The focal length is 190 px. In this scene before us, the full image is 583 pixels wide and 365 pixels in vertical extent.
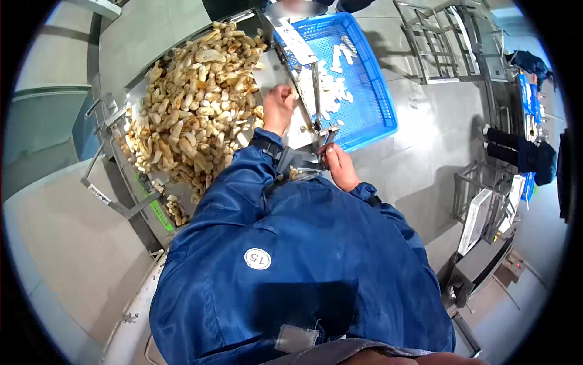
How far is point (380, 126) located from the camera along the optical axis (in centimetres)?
77.0

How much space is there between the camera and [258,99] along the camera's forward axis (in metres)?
0.516

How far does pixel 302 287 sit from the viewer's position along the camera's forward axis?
0.173 metres

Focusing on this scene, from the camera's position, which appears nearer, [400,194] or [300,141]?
[300,141]

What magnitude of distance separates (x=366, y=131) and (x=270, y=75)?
1.692 feet

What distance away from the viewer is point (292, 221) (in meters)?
0.257

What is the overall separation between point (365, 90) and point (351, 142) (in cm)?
25.0

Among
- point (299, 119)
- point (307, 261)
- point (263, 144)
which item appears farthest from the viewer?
point (299, 119)

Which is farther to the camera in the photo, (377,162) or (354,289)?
(377,162)

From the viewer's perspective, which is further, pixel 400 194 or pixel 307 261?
pixel 400 194

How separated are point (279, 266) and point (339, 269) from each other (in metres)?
0.071

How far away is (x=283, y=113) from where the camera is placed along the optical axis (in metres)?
0.423

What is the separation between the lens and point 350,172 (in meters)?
0.429

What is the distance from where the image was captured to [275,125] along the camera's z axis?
0.422 meters

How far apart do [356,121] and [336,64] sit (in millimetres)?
271

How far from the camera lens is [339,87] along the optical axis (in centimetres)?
72.5

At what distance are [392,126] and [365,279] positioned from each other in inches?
29.51

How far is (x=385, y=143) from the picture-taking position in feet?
4.333

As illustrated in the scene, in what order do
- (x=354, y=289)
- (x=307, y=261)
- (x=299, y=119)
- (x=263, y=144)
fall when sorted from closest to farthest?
(x=354, y=289) < (x=307, y=261) < (x=263, y=144) < (x=299, y=119)

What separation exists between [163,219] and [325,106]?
91.7cm

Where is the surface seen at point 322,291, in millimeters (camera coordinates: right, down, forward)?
(39, 123, 169)

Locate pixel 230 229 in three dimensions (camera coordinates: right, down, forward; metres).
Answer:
(-0.081, 0.076, 0.254)

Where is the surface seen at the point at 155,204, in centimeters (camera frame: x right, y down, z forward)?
(-62.8, 13.8, 73.1)
